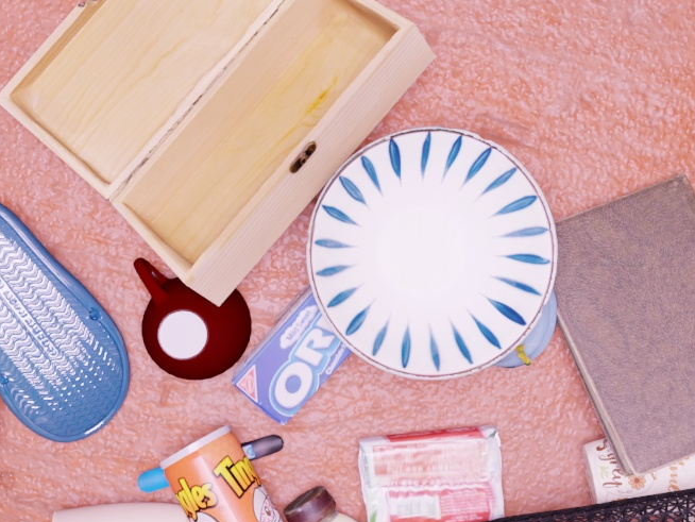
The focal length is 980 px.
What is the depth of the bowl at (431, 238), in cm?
71.2
